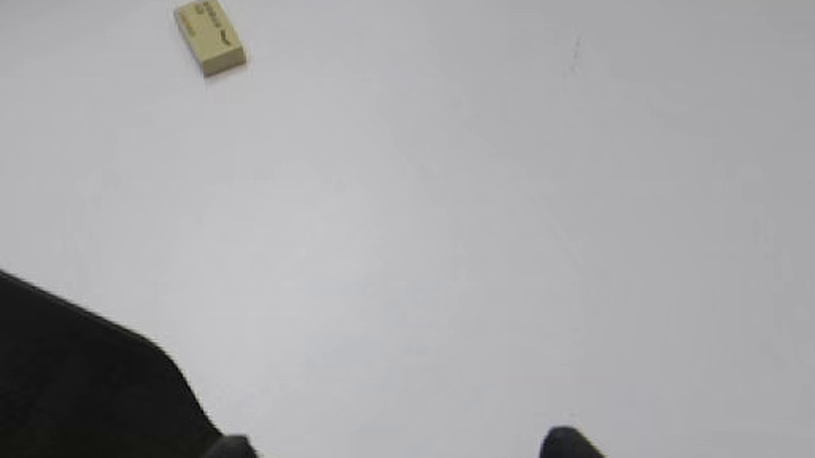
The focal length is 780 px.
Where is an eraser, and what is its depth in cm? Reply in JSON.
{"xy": [210, 35], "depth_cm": 35.3}
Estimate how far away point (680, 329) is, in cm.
32.8
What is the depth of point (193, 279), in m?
0.328
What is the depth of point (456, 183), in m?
0.346
